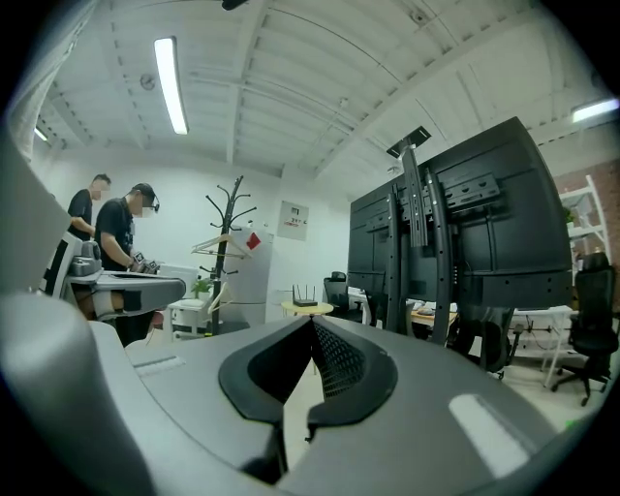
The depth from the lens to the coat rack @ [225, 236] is 0.90 metres.
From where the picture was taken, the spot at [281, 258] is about 2.06 metres away.
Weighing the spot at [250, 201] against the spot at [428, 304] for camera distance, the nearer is the spot at [428, 304].
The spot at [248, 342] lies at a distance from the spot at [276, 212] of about 2.18 metres.
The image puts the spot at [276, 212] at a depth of 2.11 metres.
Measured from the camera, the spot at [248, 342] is 0.07 metres away.
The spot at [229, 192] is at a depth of 1.99 metres.
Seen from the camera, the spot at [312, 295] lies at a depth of 2.20 metres.
